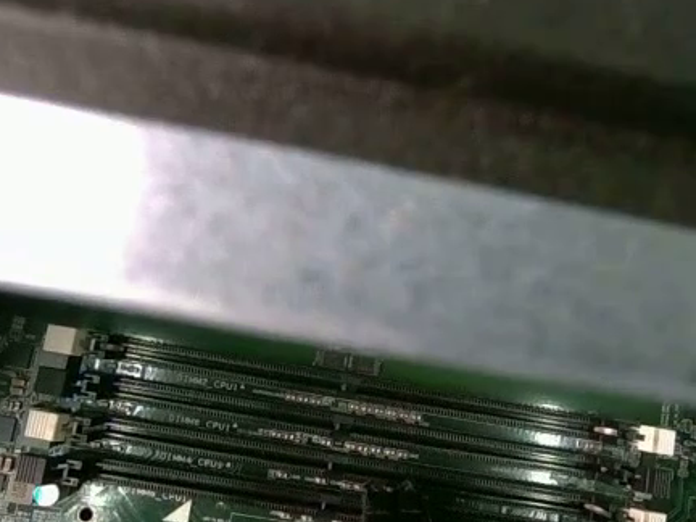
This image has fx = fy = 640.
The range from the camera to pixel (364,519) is 0.135 meters.
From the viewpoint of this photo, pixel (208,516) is 0.164 meters away.
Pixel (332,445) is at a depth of 0.167 meters.
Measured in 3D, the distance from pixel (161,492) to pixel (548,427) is 0.104 meters.
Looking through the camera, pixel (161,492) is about 0.164 meters away.
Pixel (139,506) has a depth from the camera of 0.163 meters.
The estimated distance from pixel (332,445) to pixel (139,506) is 0.053 meters.
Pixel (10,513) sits 0.161 meters from the camera.
